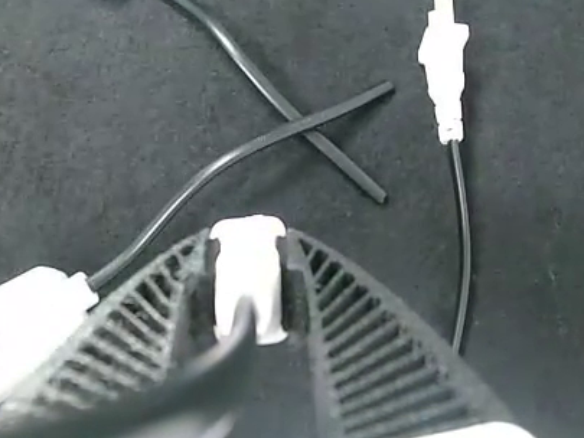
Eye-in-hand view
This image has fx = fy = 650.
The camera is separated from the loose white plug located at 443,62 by 223 mm.
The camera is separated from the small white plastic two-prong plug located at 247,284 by 124 mm.
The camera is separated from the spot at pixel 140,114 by 241 mm.
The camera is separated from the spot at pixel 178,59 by 244 mm.
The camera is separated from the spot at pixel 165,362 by 95 mm.
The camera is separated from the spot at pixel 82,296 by 215 mm.
